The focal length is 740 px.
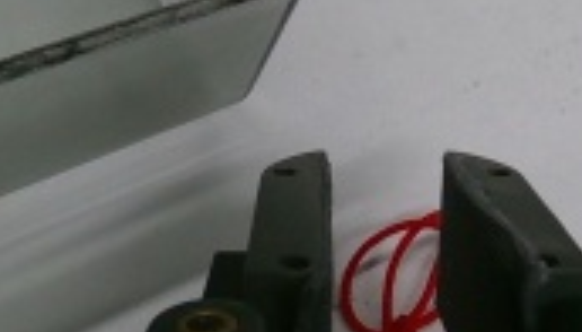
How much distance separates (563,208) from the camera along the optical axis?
0.130 metres

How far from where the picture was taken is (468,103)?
13.3 cm

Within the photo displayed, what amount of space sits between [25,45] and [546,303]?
8.8 cm

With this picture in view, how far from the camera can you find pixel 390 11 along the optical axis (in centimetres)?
13.6

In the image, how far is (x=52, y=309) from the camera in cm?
10.4

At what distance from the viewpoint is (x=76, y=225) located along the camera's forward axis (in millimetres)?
109

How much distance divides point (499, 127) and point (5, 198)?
0.275ft

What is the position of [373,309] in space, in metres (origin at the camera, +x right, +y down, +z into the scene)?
(0.013, 0.023, 0.115)

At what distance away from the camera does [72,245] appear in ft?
0.354

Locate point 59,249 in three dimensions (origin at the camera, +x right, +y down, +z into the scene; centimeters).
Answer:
(-3.3, 1.2, 10.7)

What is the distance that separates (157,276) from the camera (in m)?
0.109

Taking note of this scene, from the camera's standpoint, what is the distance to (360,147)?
0.125 metres

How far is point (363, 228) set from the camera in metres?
0.120

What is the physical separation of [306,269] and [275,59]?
0.187 ft

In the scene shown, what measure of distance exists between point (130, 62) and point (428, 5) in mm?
75

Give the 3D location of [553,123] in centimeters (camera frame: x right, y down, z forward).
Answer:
(4.9, -0.8, 13.6)

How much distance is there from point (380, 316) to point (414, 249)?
13 millimetres
